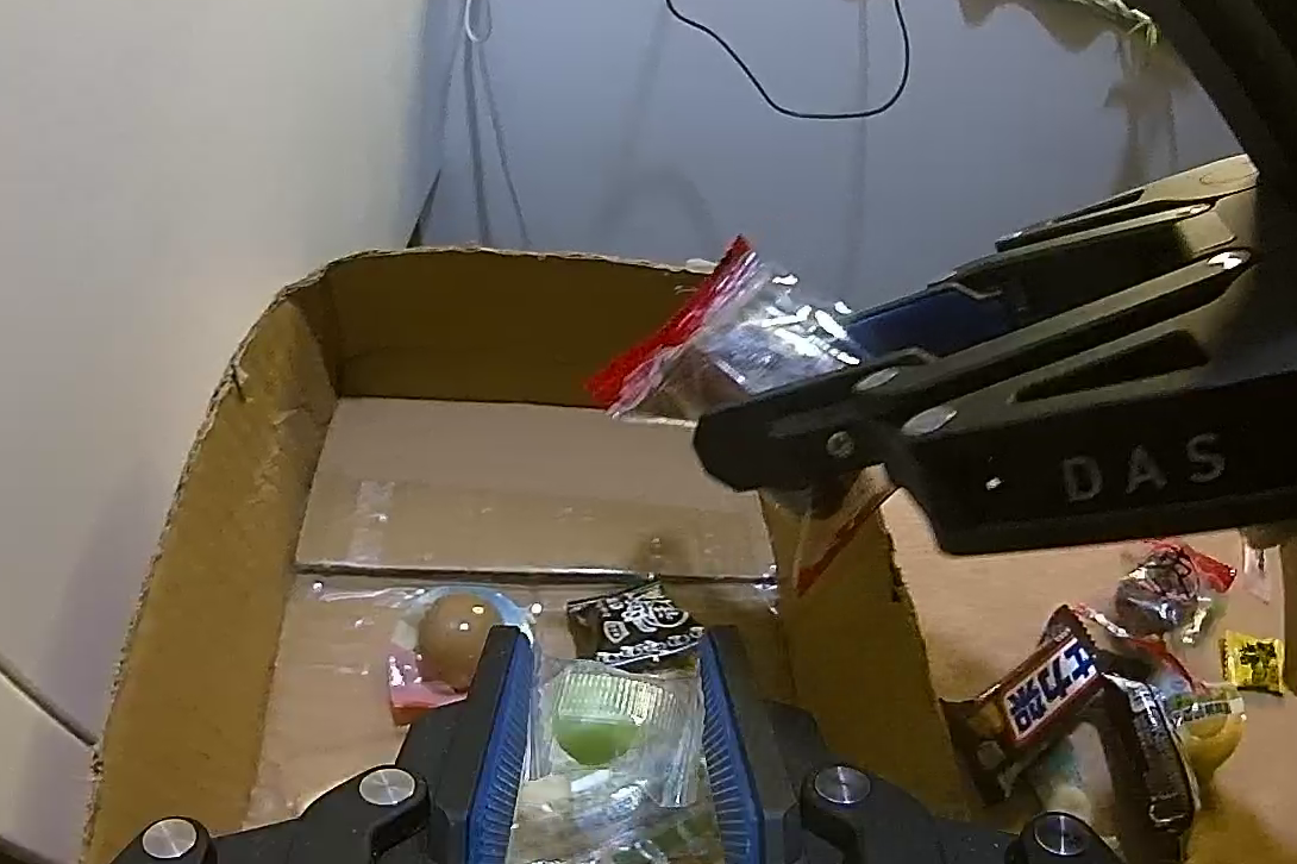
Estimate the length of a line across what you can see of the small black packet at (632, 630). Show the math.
Actual span ≈ 3.2 cm
Edge pixels: (574, 643), (692, 617)
Span in the image = √((692 − 574)² + (643 − 617)²) = 121 px
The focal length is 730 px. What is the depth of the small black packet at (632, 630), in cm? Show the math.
Depth = focal length × actual span ÷ span in the image = 730 × 3.2 ÷ 121 = 19.3 cm
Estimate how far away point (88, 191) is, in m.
0.152
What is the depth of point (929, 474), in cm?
8.3
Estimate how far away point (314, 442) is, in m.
0.236
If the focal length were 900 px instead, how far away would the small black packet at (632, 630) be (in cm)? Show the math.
Depth = focal length × actual span ÷ span in the image = 900 × 3.2 ÷ 121 = 23.8 cm
